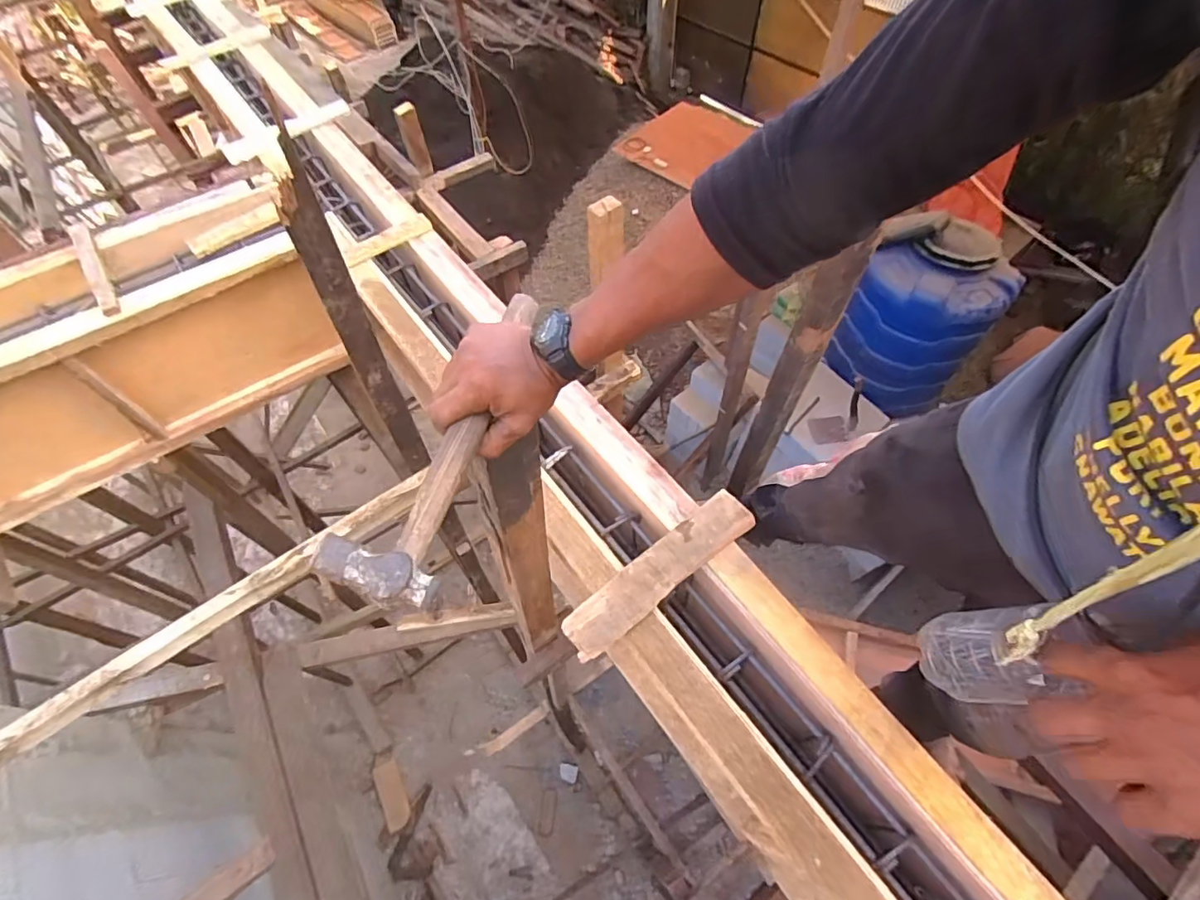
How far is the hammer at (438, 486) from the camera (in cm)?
46.0
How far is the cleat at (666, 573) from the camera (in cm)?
86.1
